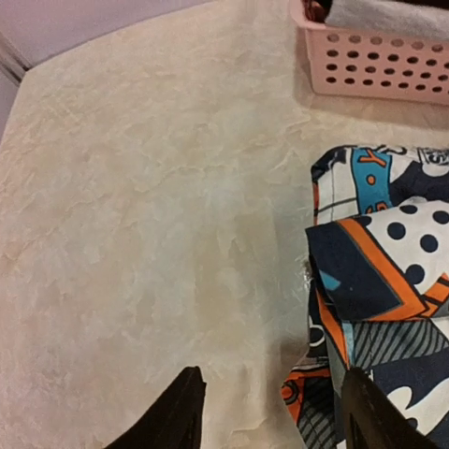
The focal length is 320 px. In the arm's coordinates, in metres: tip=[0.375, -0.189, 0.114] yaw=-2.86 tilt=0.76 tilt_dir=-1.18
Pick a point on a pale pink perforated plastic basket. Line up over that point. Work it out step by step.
Pale pink perforated plastic basket: at (354, 63)
Going straight down, the gripper lands at: (291, 352)
Error right in the image ≈ 0.053 m
Error up in the image ≈ 0.197 m
Image right, in the arm's axes = (cos(yaw), sin(yaw)) = (cos(-2.86), sin(-2.86)) = (-0.961, -0.278)
Image up, in the arm's axes = (-sin(yaw), cos(yaw)) = (0.278, -0.961)
Move = error right × image right + error up × image up = 0.053 × (-0.961, -0.278) + 0.197 × (0.278, -0.961) = (0.004, -0.204) m
New position = tip + move = (0.375, -0.189) + (0.004, -0.204) = (0.379, -0.393) m
Length of the move = √(0.004² + (-0.204)²) = 0.204 m
Already lined up (within 0.02 m)? 0.204 ≥ 0.02, so no
